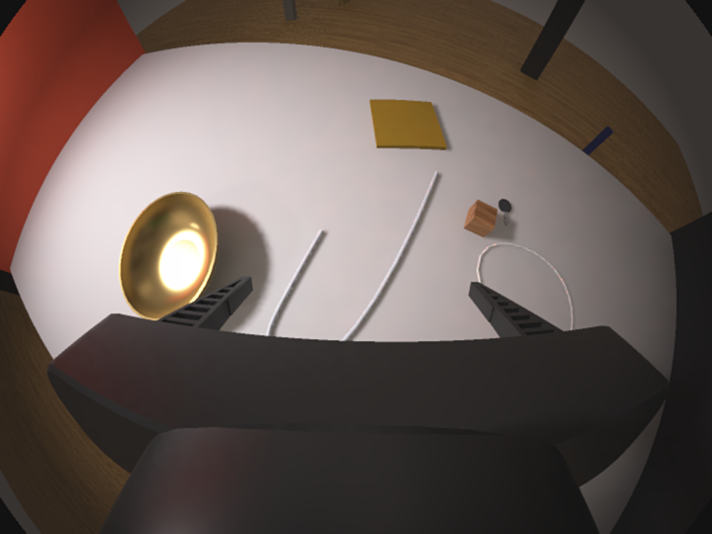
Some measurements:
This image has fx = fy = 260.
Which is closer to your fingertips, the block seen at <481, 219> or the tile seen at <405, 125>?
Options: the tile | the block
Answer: the block
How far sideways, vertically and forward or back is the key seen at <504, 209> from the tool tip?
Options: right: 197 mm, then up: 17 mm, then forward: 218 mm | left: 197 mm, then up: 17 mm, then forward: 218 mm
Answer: right: 197 mm, then up: 17 mm, then forward: 218 mm
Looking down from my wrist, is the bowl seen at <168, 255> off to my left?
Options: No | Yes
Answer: Yes
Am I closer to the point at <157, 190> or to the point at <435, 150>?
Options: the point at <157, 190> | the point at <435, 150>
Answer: the point at <435, 150>
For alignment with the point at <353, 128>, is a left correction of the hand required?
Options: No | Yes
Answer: Yes
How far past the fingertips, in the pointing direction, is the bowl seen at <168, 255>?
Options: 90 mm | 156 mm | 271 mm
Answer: 156 mm
